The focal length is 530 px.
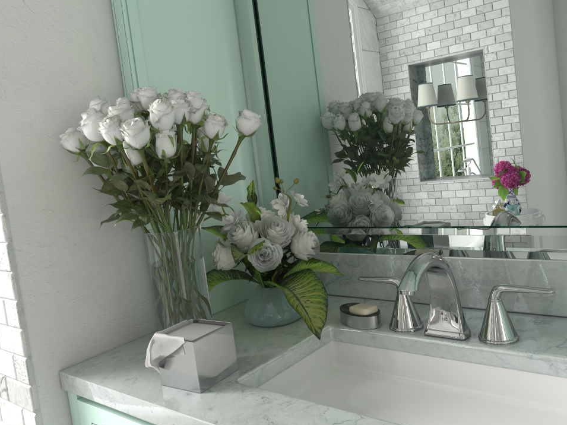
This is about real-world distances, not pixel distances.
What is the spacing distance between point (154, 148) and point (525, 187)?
0.85m

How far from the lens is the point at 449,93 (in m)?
1.30

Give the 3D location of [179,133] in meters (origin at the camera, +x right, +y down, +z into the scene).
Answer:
(-0.23, -0.18, 1.17)

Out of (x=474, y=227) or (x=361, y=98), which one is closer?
(x=474, y=227)

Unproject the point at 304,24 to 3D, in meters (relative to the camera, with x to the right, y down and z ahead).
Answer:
(0.06, -0.56, 1.54)

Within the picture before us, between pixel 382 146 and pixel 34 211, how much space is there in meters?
0.90

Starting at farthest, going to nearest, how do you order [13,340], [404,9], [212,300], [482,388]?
1. [212,300]
2. [404,9]
3. [13,340]
4. [482,388]

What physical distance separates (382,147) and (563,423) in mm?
772

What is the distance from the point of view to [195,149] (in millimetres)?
1270

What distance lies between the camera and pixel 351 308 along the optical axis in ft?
4.38

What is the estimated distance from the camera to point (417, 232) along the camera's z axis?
1.40m

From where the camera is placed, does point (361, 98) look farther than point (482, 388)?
Yes

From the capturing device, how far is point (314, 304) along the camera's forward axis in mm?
1280

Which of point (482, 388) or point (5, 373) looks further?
point (5, 373)

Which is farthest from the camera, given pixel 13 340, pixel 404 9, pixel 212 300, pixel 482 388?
pixel 212 300

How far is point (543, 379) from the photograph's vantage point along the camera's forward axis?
3.42 feet

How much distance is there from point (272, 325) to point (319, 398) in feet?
0.81

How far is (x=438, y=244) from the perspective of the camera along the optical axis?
1371 millimetres

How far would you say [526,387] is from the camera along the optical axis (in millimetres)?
1068

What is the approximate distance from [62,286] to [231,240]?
423 mm

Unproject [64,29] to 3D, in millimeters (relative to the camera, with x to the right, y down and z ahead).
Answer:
(-546, -455, 1302)

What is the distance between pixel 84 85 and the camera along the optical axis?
1342mm

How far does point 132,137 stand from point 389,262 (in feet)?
2.59
